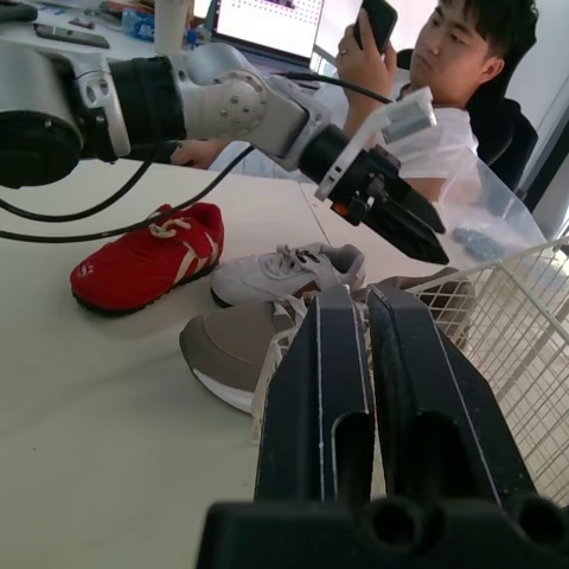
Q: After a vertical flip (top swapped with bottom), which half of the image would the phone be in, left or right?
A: Left
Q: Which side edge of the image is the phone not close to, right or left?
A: Right
